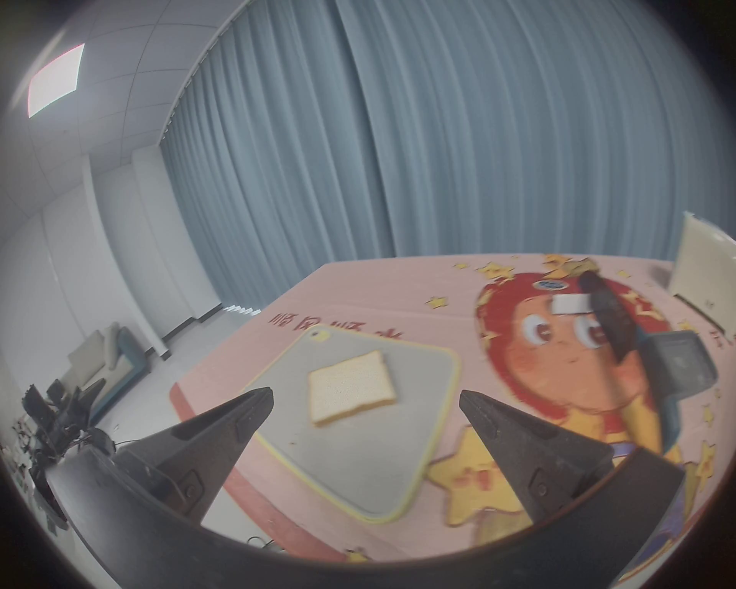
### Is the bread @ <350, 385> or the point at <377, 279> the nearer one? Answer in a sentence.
When the bread @ <350, 385> and the point at <377, 279> are compared by distance to the camera, the closer is the bread @ <350, 385>.

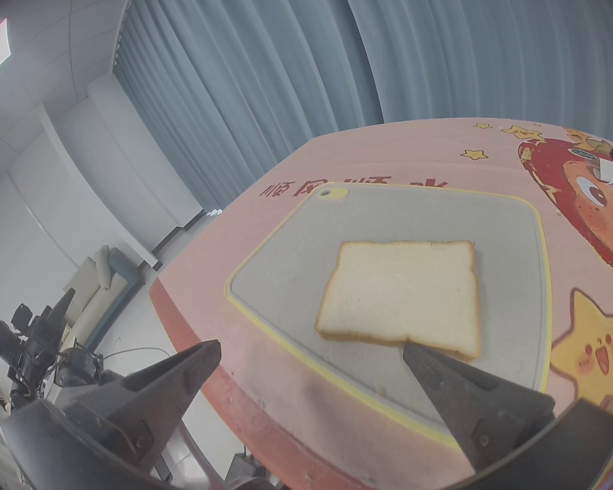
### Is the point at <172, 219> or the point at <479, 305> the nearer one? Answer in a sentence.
When the point at <172, 219> and the point at <479, 305> are compared by distance to the camera, the closer is the point at <479, 305>.

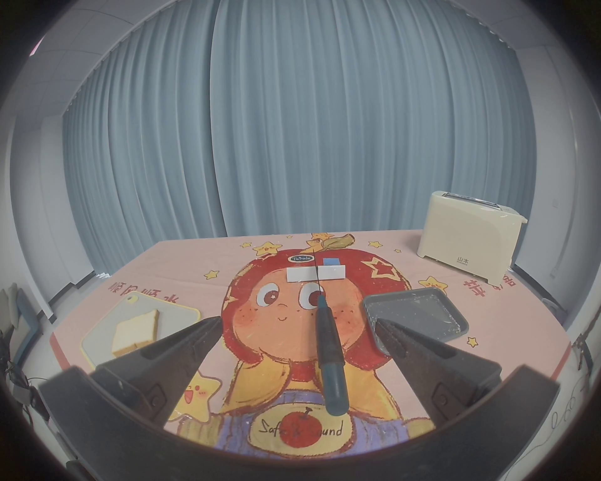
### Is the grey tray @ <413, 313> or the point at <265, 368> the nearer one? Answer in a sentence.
When the grey tray @ <413, 313> and the point at <265, 368> are compared by distance to the camera, the closer is the point at <265, 368>.

